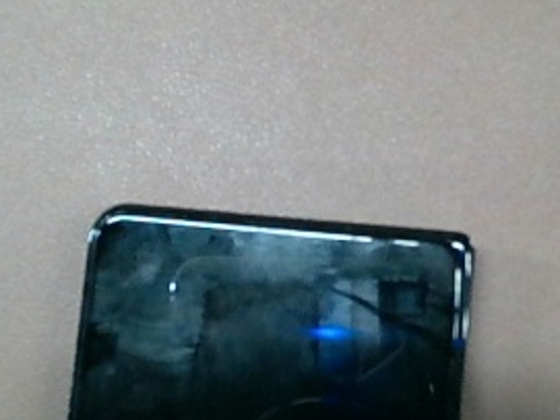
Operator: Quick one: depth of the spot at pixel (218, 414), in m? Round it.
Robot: 0.14
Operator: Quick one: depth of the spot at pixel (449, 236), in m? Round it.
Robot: 0.15
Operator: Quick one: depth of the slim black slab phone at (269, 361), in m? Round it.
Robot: 0.14
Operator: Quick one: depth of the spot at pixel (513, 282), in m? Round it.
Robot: 0.16
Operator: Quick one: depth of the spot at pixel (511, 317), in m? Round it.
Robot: 0.16
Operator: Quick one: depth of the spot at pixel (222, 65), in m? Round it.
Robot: 0.16
